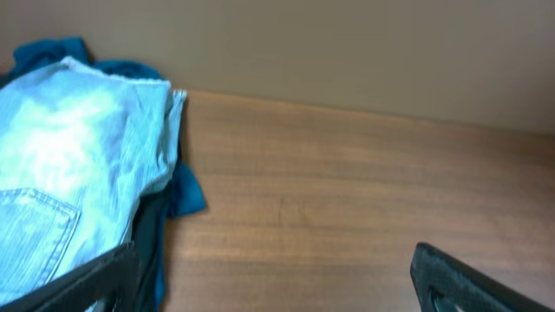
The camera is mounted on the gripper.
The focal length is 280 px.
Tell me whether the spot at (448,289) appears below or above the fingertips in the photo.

below

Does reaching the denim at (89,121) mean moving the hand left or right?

left

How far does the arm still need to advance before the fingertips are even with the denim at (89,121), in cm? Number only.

28.1

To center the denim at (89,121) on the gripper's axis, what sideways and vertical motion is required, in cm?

25.0 to the left; 4.9 down

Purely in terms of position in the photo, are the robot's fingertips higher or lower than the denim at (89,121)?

lower

